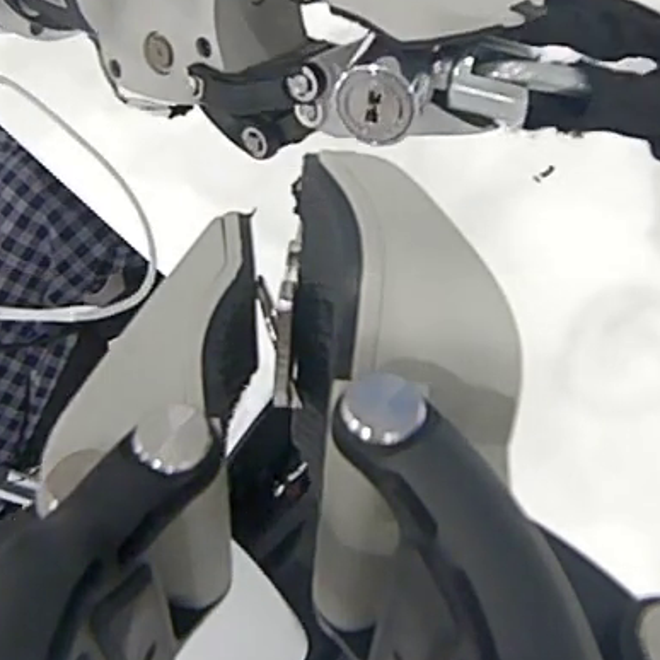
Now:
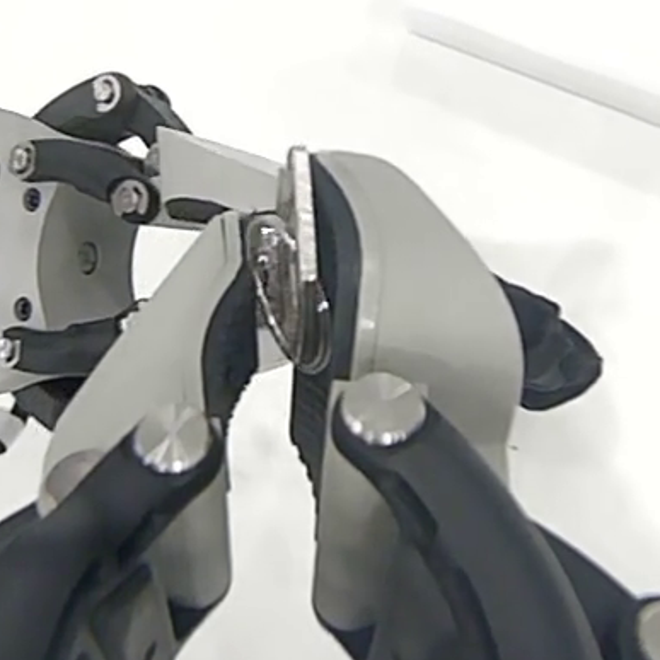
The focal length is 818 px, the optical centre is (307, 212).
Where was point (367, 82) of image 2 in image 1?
out of view
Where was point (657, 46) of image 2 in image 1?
out of view
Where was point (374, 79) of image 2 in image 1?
out of view
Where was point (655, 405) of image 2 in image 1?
out of view
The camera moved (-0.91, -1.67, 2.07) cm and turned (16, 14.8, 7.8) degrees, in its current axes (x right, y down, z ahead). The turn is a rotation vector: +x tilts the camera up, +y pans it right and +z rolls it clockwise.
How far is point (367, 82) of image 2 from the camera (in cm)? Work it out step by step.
In image 1: out of view, so can't triangulate
Estimated depth ≈ 45.2 cm
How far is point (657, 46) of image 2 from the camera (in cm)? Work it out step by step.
In image 1: out of view, so can't triangulate
Estimated depth ≈ 37.7 cm
